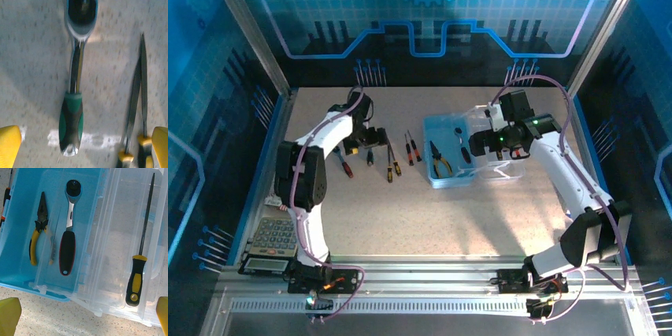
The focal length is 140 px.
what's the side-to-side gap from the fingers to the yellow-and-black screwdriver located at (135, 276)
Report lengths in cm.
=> With respect to the gripper tips, the lateral displacement of the yellow-and-black screwdriver located at (135, 276) is 5.6 cm right.
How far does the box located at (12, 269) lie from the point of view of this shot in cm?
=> In this image, the depth of the box located at (12, 269) is roughly 27.5 cm.
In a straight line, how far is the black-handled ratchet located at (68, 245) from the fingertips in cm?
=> The Euclidean distance from the gripper fingertips to the black-handled ratchet located at (68, 245) is 12.6 cm.
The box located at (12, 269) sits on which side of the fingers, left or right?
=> The lateral correction needed for the box located at (12, 269) is to the left.
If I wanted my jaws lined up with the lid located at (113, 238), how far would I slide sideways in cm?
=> Measured sideways from the fingers, the position of the lid located at (113, 238) is 5.6 cm right.
